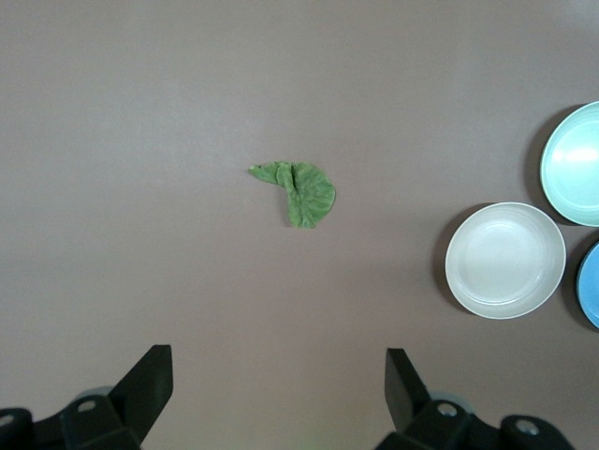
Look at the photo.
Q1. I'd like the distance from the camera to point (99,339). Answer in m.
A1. Roughly 0.648 meters from the viewpoint.

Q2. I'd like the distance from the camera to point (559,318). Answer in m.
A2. Roughly 0.633 meters from the viewpoint.

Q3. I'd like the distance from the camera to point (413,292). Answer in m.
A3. Roughly 0.629 meters from the viewpoint.

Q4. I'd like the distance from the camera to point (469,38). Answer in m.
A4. Roughly 0.568 meters from the viewpoint.

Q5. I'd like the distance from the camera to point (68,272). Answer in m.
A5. Roughly 0.630 meters from the viewpoint.

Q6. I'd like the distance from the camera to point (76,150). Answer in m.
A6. Roughly 0.599 meters from the viewpoint.

